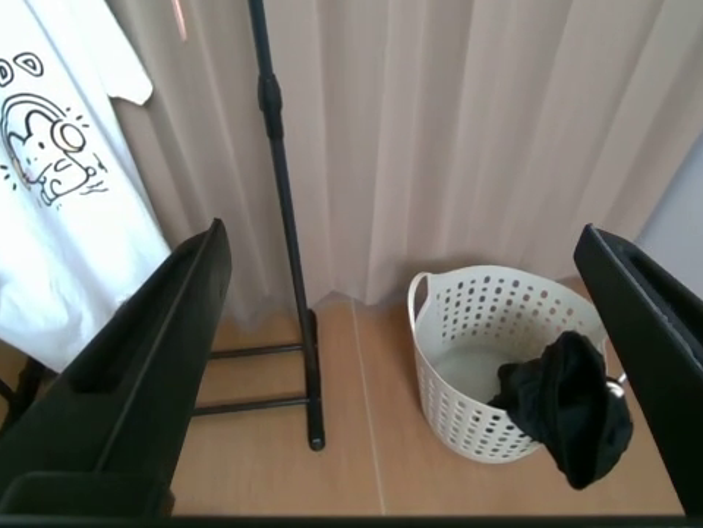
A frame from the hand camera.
What's the camera depth reading for the point at <134, 270> (m)? Answer in a sentence. The point at <134, 270> is at a depth of 0.97 meters.
I want to know how far the point at <576, 75> is from the point at <494, 360>. In m, please. Answer in a sentence. The distance from the point at <576, 75> to the point at <494, 360> is 0.77 meters.
For this image, determine the depth of the point at <229, 154>. In m, please. Answer in a sentence. Relative to the camera, the point at <229, 154> sits at a depth of 1.04 meters.
Camera-to-point at <478, 231> range (m)? Answer in a sentence. The point at <478, 231> appears at a camera distance of 1.29 meters.
Estimate how far the point at <229, 154> lies from the point at <134, 270> in the physical scene. In m, please. Answer in a sentence. The point at <229, 154> lies at a distance from the point at <134, 270> of about 0.31 meters.
Tell me how far into the scene the point at <576, 75> sits, measured from the camera. In m, please. Answer in a sentence. The point at <576, 75> lies at roughly 0.95 meters from the camera.
Would you say the point at <494, 360> sits under 3 meters away from the camera? Yes
